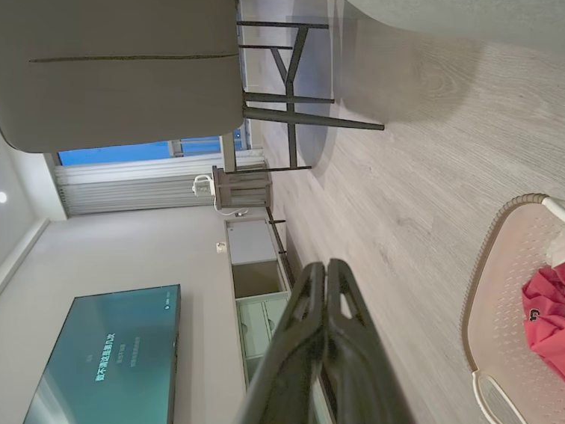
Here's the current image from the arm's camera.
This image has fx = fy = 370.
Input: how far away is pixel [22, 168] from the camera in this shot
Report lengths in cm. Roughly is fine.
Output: 387 centimeters
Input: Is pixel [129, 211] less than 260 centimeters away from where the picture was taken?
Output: No
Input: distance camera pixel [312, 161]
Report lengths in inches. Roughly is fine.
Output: 77 inches
